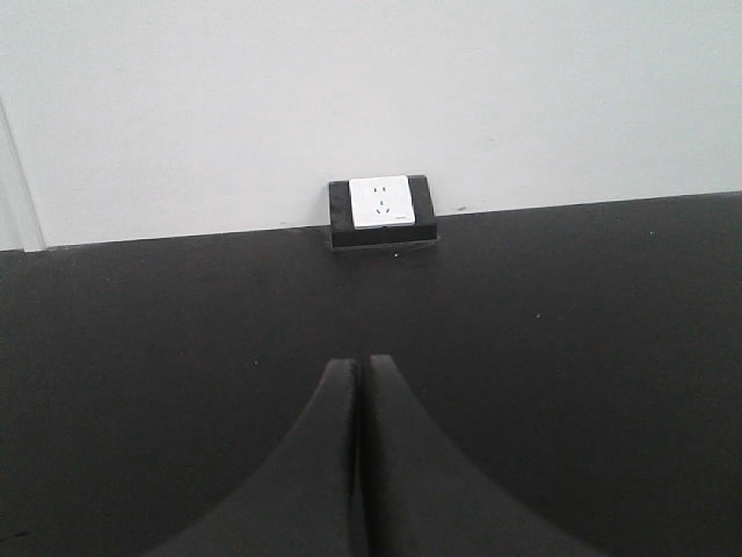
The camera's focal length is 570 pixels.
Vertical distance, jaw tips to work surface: 0.249 metres
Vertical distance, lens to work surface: 0.327 metres
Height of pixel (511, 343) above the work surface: 0.000 metres
